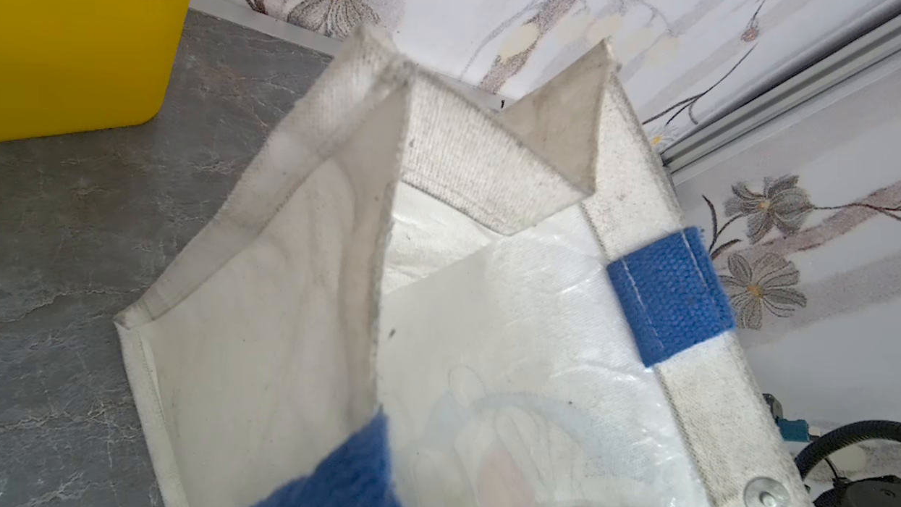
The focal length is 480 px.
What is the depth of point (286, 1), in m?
0.379
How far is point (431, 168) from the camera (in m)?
0.134
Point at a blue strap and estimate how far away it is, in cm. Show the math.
Pixel: (674, 298)
Edge pixels: (625, 316), (715, 276)
Apparent span = sqrt((715 - 625)^2 + (316 - 276)^2) = 98 px
Physical span: about 3.2 cm
Depth = focal length * physical span / apparent span = 480 * 3.2 / 98 = 15.7 cm
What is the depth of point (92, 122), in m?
0.267
